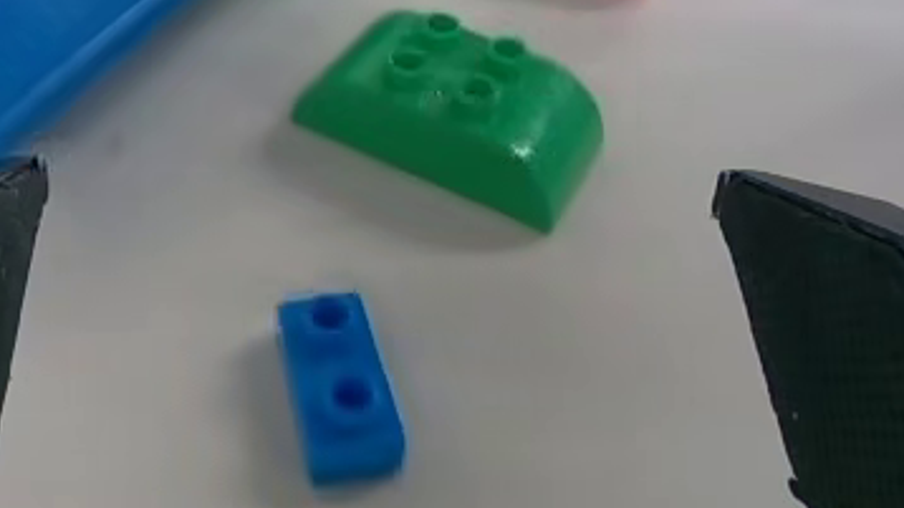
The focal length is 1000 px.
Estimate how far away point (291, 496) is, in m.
0.171
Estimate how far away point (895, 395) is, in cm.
7.2
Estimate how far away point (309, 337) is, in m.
0.177
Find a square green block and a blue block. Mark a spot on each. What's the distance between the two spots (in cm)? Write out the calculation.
Square green block: pixel (478, 117), depth ~ 21.2 cm
Blue block: pixel (344, 403), depth ~ 17.5 cm
Difference in the image plane ~ 5.9 cm
Depth difference = 21.2 - 17.5 = 3.7 cm
Total distance = sqrt(difference in the image plane**2 + depth difference**2) = sqrt(5.9**2 + 3.7**2) = 7.0 cm
